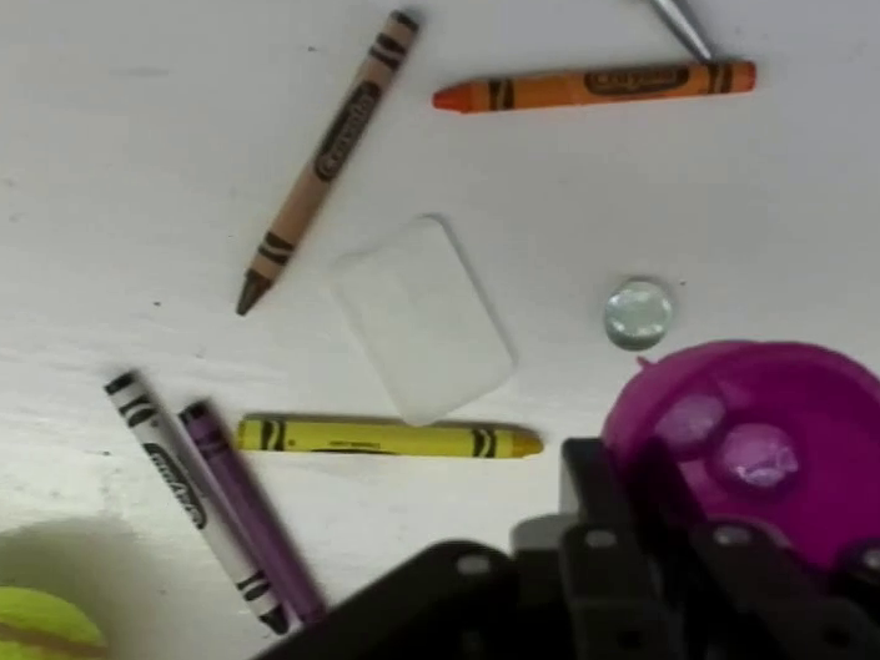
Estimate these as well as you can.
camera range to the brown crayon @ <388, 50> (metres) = 0.25
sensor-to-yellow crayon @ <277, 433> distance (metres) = 0.26
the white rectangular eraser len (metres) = 0.05
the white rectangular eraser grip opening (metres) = 0.04
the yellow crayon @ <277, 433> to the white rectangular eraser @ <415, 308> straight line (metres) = 0.05
